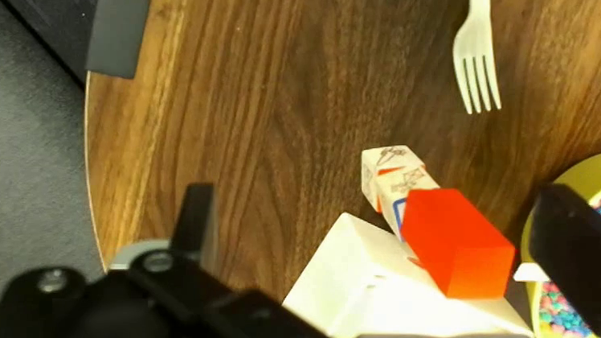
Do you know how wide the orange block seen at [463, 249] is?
Probably around 38 millimetres.

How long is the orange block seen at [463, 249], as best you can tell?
It measures roughly 67 millimetres.

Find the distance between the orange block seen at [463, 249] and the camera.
Roughly 266 millimetres.

